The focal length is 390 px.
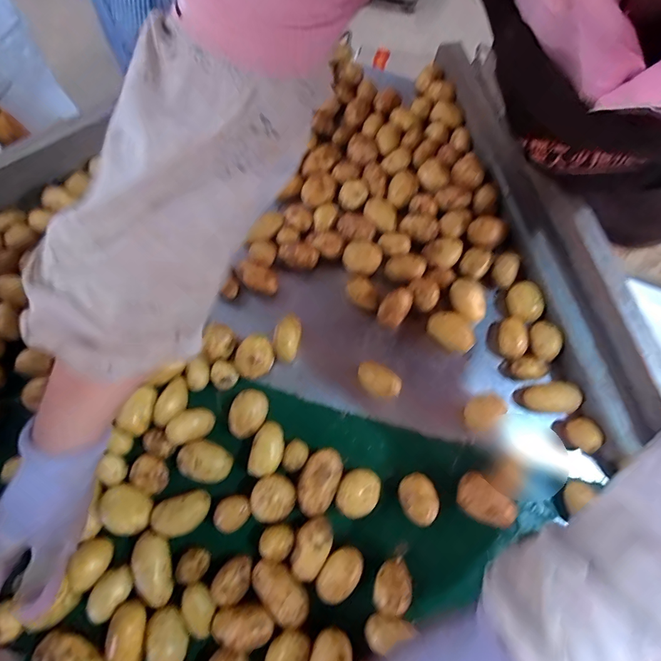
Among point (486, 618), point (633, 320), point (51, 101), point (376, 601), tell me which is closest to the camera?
point (486, 618)

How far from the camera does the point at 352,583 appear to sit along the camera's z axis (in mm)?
382

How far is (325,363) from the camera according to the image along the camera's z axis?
481 millimetres

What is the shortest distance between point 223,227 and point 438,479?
351mm

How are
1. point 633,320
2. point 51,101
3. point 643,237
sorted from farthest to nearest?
point 51,101
point 643,237
point 633,320

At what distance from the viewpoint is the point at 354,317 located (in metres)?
0.504

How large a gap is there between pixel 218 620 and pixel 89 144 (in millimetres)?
576

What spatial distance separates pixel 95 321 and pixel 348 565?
0.322 metres

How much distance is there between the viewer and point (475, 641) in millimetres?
258

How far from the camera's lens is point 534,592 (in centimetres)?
26.1

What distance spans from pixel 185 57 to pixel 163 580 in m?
0.425

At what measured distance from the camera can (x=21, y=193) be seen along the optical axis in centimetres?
50.7

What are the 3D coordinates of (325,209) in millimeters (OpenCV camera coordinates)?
(-6, -164, 527)

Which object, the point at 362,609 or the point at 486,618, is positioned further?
the point at 362,609

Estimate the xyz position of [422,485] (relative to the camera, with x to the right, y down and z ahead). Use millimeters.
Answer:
(96, 162, 408)

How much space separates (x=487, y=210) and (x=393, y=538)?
1.430 feet

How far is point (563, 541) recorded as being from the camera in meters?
0.280

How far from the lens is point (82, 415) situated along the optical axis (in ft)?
0.938

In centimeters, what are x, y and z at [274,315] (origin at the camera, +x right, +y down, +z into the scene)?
(-7.0, -1.8, 48.8)

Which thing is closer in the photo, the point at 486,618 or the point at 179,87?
the point at 179,87

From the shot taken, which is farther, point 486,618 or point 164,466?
point 164,466

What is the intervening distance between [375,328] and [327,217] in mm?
164

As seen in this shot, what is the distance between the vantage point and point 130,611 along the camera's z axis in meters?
0.359
